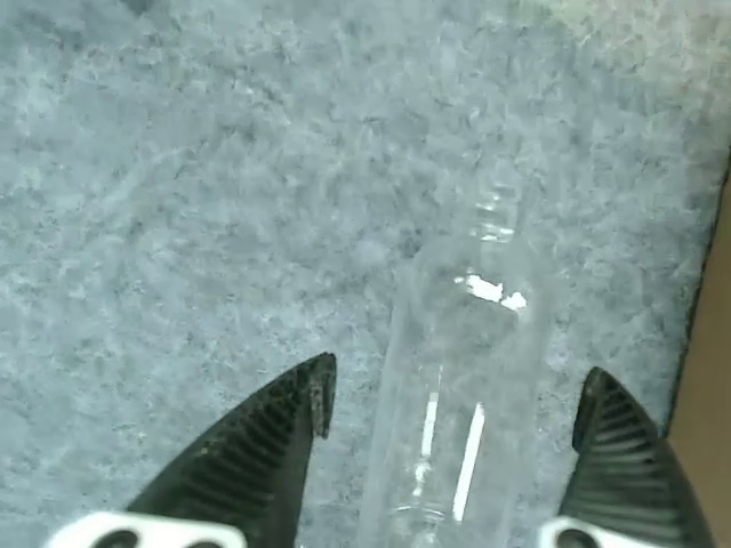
the point at 605,469 or the point at 322,327 farther away ... The point at 322,327.
the point at 131,230 z-depth ... 15.4 centimeters.
estimated depth of the point at 206,65 ... 14.8 centimeters.
camera-to-point at 22,258 distance ... 15.4 centimeters.
spatial distance the point at 605,469 to the point at 131,230 ... 13.8 centimeters.
